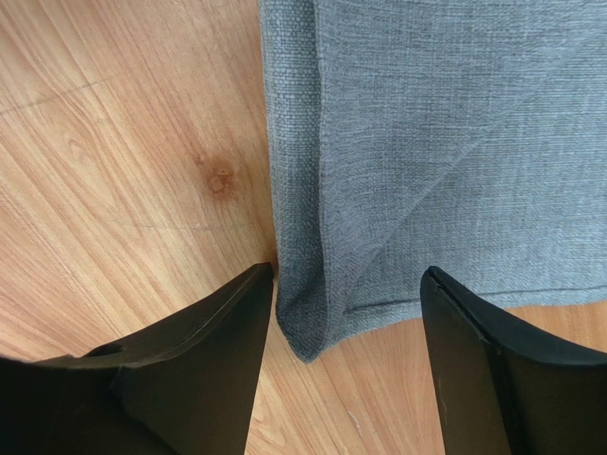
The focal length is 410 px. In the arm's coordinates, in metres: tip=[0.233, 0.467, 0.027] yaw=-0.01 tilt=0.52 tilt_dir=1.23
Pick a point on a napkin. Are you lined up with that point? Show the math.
Napkin: at (516, 142)
Going straight down, the gripper lands at: (344, 273)
Gap right in the picture ~ 0.066 m
Gap up in the picture ~ 0.044 m
Picture right, in the arm's axes = (cos(yaw), sin(yaw)) = (cos(-0.01), sin(-0.01)) = (1.000, -0.010)
Picture up, in the arm's axes = (-sin(yaw), cos(yaw)) = (0.010, 1.000)
Move = gap right * picture right + gap up * picture up = 0.066 * (1.000, -0.010) + 0.044 * (0.010, 1.000) = (0.066, 0.043) m
New position = tip + move = (0.233, 0.467) + (0.066, 0.043) = (0.299, 0.510) m
Length of the move = sqrt(0.066**2 + 0.043**2) = 0.079 m
Lined up (within 0.02 m)? 0.079 >= 0.02, so no
